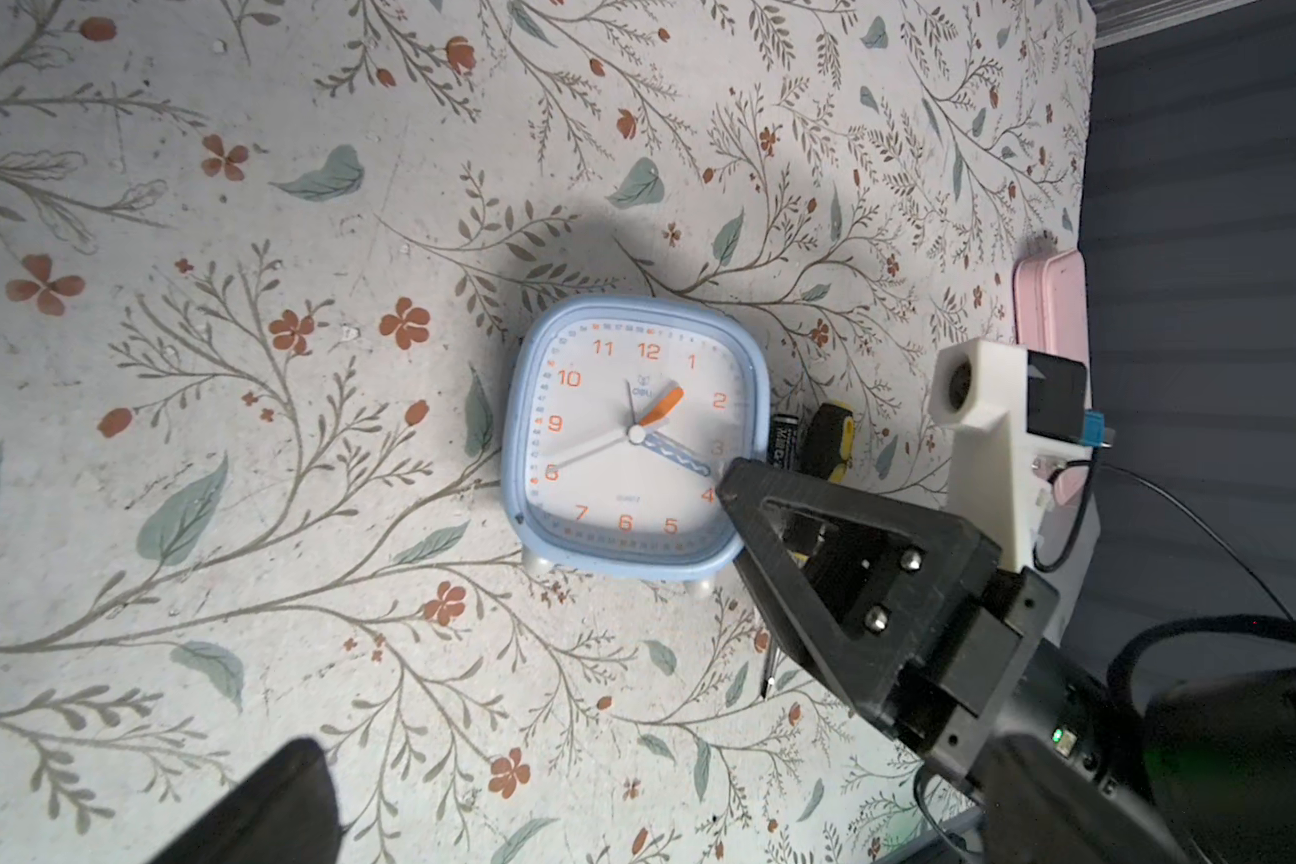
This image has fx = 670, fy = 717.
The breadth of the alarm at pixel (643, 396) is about 8.8 cm.
